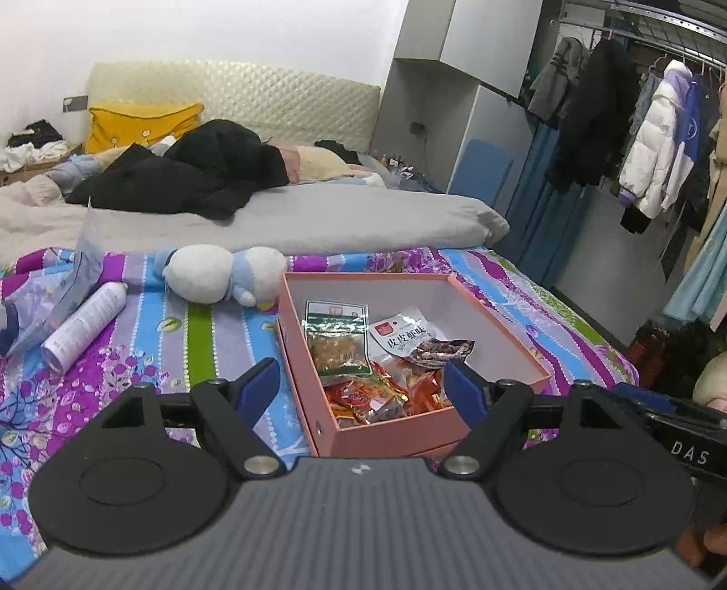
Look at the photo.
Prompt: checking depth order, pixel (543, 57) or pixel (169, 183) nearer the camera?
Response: pixel (169, 183)

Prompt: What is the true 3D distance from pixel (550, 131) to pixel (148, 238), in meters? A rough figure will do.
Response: 2.62

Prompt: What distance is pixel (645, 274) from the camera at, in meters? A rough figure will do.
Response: 1.70

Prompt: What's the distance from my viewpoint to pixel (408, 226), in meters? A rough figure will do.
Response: 1.00

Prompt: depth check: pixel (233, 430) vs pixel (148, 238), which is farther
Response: pixel (148, 238)

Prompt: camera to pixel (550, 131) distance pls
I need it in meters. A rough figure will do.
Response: 2.11

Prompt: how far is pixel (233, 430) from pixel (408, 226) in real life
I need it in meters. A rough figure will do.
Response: 0.96

